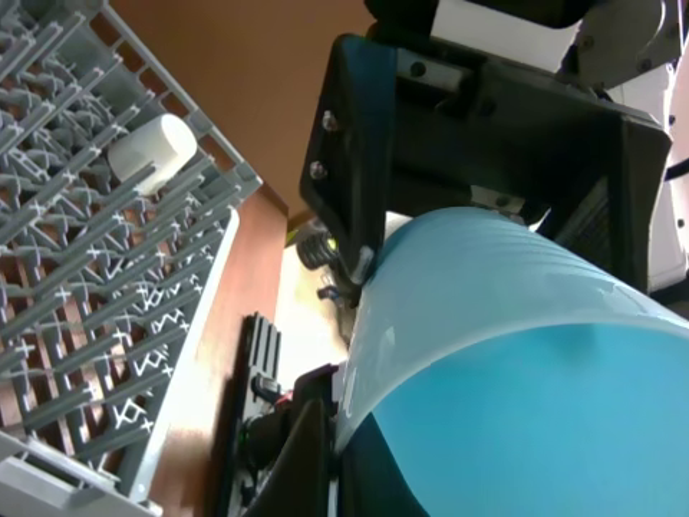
### If this image were displayed mirrored, would the part of the rack at <23, 216> show up on the right or left half?
right

### To set a cup down as far from the rack at <23, 216> as possible, which side of the image should it go on, right or left?
right

